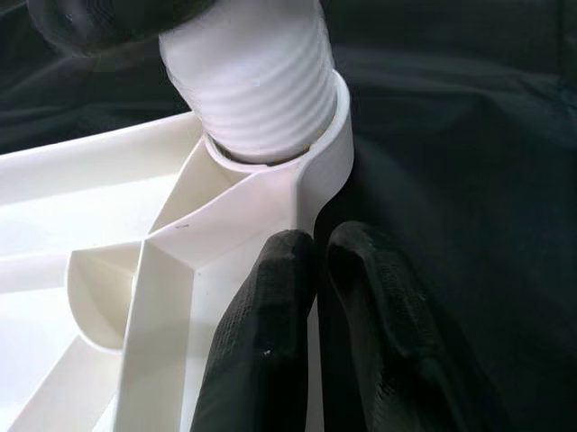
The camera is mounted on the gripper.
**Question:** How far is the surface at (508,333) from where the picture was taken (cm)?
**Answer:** 12.0 cm

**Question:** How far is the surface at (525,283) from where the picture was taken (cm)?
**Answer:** 12.7 cm

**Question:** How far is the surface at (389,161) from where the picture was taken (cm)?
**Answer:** 16.2 cm

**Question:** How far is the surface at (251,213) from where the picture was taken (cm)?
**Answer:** 14.2 cm

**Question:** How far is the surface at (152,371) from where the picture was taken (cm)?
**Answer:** 12.2 cm

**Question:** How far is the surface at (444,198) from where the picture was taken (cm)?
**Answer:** 14.8 cm

